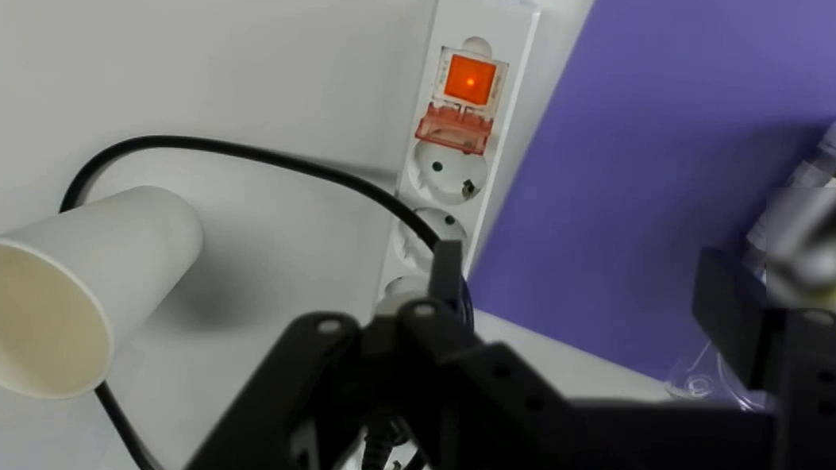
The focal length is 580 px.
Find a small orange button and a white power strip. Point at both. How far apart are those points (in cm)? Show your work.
Small orange button: at (471, 73), depth ≈ 27.9 cm
White power strip: at (485, 24), depth ≈ 26.8 cm
Difference in the image plane ≈ 2.1 cm
Depth difference = 27.9 − 26.8 = 1.1 cm
Straight-line distance = √(difference in the image plane² + depth difference²) = √(2.1² + 1.1²) = 2.4 cm
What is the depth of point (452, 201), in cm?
30.5
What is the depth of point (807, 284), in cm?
30.3
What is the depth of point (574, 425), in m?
0.080
